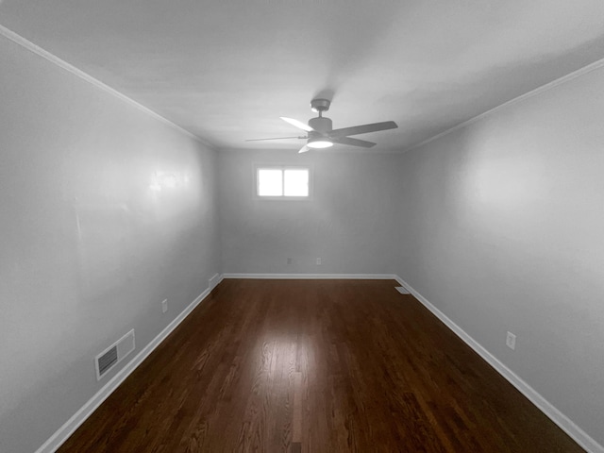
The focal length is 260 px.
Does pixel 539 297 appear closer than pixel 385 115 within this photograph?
Yes

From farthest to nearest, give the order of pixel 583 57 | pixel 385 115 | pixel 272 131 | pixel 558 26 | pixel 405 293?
pixel 405 293 → pixel 272 131 → pixel 385 115 → pixel 583 57 → pixel 558 26

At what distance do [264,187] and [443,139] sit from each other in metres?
2.94

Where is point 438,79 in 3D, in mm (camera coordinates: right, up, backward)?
(958, 1031, -1850)

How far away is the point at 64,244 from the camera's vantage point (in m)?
1.68

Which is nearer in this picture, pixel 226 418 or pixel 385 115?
pixel 226 418

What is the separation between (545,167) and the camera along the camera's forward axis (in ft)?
6.42

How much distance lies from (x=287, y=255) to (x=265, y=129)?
2.43 meters

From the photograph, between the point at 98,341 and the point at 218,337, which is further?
the point at 218,337

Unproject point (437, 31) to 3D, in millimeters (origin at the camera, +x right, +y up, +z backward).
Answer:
(671, 966, -1305)

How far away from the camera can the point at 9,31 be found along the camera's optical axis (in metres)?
1.32

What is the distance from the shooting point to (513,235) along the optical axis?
2.24 meters

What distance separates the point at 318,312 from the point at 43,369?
2.68 m

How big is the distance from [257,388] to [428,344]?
184cm

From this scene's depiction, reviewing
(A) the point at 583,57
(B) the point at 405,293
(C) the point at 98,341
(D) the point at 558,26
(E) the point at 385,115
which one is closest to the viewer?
(D) the point at 558,26

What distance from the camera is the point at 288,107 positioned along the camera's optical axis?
241 cm

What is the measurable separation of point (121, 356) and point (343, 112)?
297 cm

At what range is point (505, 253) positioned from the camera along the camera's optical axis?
7.66 feet

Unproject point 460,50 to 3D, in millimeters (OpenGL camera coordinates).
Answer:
(886, 986, -1475)

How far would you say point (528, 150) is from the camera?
2105 millimetres

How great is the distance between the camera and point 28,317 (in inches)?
57.2

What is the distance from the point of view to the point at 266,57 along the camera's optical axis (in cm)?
155

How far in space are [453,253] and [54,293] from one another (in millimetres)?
3659
